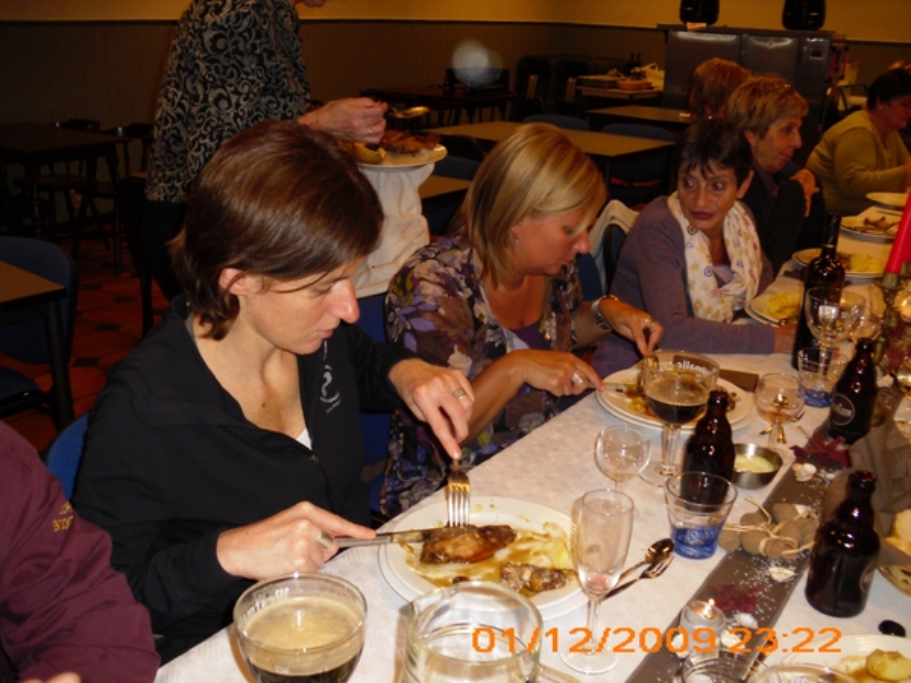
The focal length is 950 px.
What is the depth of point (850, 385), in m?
1.522
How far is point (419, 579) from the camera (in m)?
1.121
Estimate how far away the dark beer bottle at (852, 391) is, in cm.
155.7
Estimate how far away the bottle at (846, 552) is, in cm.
108.8
